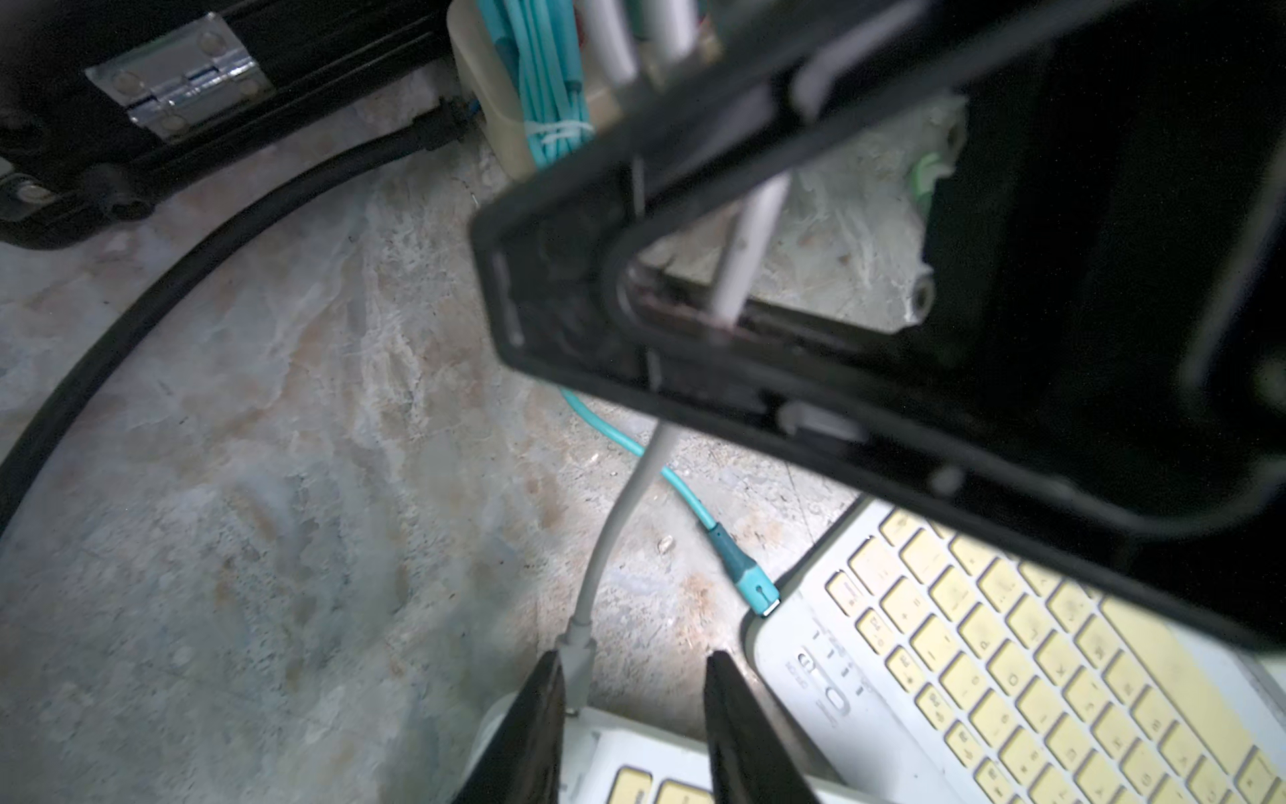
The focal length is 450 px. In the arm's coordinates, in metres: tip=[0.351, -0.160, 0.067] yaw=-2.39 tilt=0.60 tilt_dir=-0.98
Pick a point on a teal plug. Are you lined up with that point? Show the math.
Teal plug: at (747, 585)
Going straight down, the gripper lands at: (615, 591)
Gap right in the image ≈ 0.045 m
Gap up in the image ≈ 0.002 m
Image right, in the arm's axes = (cos(yaw), sin(yaw)) = (cos(-2.39), sin(-2.39)) = (-0.731, -0.683)
Image up, in the arm's axes = (-sin(yaw), cos(yaw)) = (0.683, -0.731)
Move = gap right × image right + gap up × image up = 0.045 × (-0.731, -0.683) + 0.002 × (0.683, -0.731) = (-0.032, -0.032) m
Target = tip + move = (0.351, -0.160) + (-0.032, -0.032) = (0.319, -0.192) m
Length of the move = √((-0.032)² + (-0.032)²) = 0.045 m
Lined up (within 0.02 m)? 0.045 ≥ 0.02, so no
